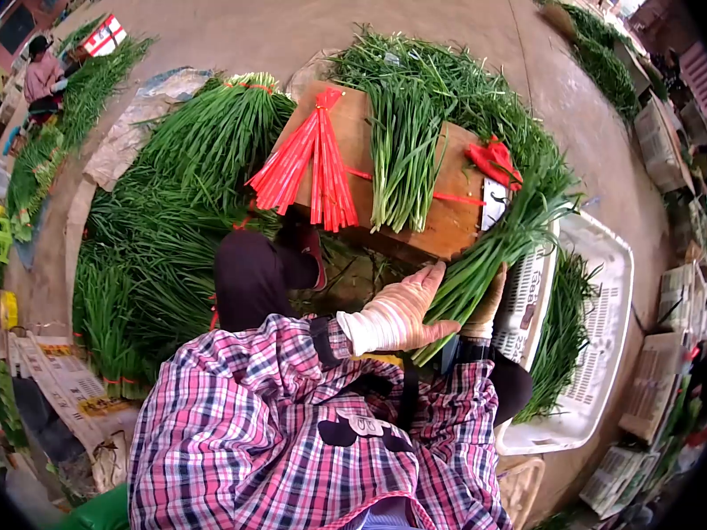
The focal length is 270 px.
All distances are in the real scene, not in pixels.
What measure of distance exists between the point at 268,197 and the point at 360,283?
1.358ft

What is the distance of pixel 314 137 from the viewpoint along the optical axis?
1.914 ft

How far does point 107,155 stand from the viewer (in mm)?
598

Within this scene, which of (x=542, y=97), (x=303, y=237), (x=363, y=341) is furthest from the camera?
(x=542, y=97)

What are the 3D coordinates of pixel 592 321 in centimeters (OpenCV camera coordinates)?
(87.7, 22.4, 68.8)

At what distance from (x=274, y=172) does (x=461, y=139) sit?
476 mm

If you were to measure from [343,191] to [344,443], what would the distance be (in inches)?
19.13

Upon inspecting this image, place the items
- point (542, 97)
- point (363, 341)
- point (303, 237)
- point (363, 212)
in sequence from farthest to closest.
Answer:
point (542, 97), point (303, 237), point (363, 212), point (363, 341)

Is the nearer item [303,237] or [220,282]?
[220,282]

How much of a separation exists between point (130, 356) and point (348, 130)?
953 millimetres

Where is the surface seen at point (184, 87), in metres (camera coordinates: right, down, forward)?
(-0.664, -0.695, 0.745)

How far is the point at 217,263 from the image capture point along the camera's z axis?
16.27 inches

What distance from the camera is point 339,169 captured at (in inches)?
22.96

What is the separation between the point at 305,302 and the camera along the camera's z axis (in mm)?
837

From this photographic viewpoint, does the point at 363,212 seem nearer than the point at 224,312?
No

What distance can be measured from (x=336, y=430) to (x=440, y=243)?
438mm

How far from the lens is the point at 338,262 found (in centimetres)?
85.3

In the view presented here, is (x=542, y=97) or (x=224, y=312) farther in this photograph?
(x=542, y=97)

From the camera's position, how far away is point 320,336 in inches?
11.83

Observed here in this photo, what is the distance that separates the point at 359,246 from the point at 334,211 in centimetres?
28.5

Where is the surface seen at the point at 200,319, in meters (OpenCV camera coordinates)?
(-0.426, 0.158, 0.666)

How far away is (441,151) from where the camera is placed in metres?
0.585

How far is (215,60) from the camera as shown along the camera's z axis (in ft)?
3.190
